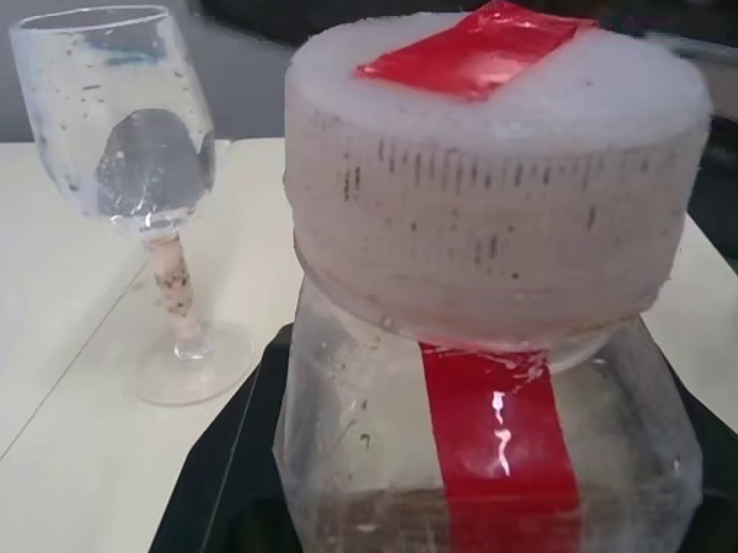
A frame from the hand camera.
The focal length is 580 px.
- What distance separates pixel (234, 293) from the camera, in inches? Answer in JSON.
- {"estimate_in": 14.8}
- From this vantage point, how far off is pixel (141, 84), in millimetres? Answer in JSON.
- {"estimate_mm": 222}
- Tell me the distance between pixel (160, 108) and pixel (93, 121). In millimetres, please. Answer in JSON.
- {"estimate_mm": 25}
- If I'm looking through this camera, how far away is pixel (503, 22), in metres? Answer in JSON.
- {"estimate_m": 0.063}
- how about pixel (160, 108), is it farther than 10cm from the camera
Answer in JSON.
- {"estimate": true}
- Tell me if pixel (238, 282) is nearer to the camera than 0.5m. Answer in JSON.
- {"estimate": true}
